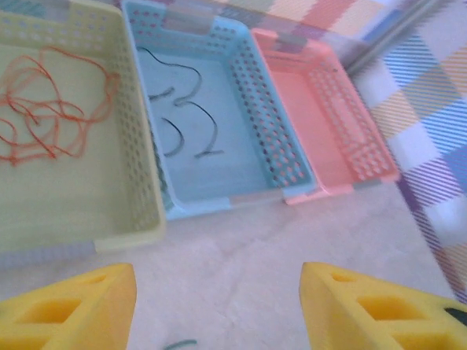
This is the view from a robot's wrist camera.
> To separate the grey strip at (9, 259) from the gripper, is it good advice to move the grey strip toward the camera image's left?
Yes.
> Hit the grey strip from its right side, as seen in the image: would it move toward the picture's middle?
No.
